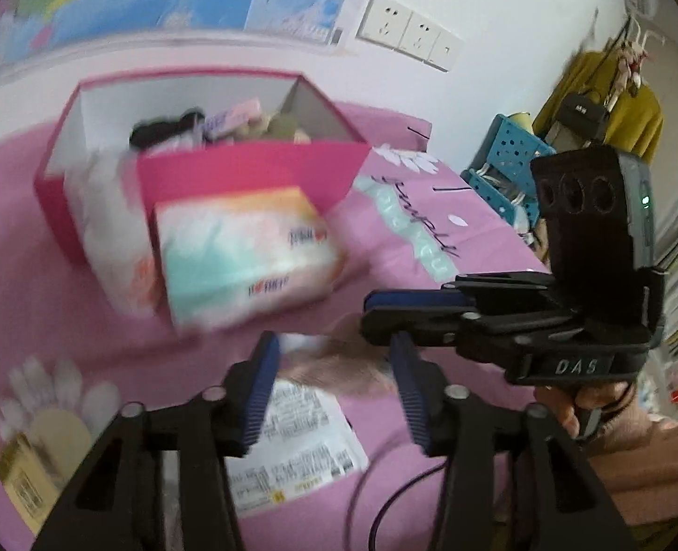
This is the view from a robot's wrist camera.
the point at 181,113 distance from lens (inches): 9
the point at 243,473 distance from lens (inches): 5
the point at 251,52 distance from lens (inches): 10
